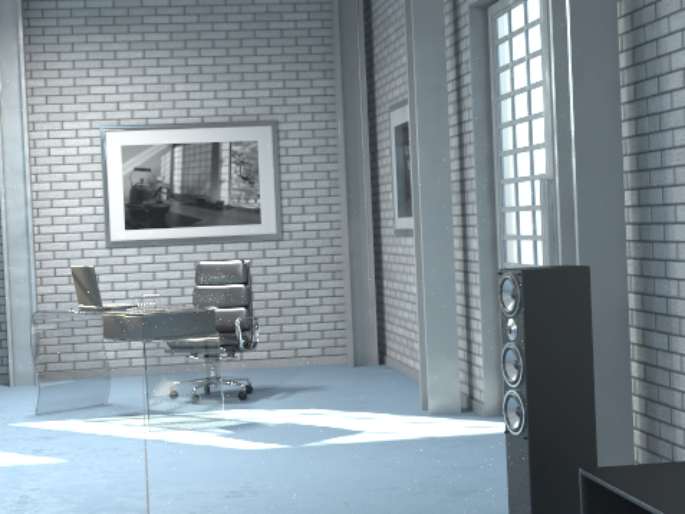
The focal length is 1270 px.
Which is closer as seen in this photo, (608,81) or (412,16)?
(608,81)

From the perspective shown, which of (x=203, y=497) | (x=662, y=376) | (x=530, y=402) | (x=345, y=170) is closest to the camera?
(x=530, y=402)

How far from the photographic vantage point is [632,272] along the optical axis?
5.36 m

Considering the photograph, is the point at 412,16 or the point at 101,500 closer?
the point at 101,500

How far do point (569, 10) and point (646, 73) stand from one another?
399 millimetres

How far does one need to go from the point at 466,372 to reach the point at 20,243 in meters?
4.12

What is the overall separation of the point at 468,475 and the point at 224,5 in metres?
5.92

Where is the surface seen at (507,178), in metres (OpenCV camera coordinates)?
(0.96, -0.46, 7.46)

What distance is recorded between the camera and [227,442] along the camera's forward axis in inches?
283

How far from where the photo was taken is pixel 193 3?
10.7m

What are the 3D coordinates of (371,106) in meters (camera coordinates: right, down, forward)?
(0.24, -1.29, 10.93)

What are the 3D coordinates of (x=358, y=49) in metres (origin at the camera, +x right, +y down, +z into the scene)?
(0.13, -1.75, 10.72)

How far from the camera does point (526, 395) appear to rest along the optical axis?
13.1 ft

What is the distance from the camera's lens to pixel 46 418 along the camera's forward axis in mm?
8417

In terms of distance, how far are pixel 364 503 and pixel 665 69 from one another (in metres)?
2.20

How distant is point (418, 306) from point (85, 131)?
12.7 feet

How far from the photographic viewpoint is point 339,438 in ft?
23.6

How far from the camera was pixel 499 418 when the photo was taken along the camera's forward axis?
25.2 feet

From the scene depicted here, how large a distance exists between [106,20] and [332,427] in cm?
465

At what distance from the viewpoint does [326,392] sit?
30.0 ft

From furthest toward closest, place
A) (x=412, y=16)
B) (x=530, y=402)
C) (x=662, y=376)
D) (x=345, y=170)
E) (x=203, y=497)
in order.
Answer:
(x=345, y=170), (x=412, y=16), (x=203, y=497), (x=662, y=376), (x=530, y=402)

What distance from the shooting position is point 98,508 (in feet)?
18.4

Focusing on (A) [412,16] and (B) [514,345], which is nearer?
(B) [514,345]
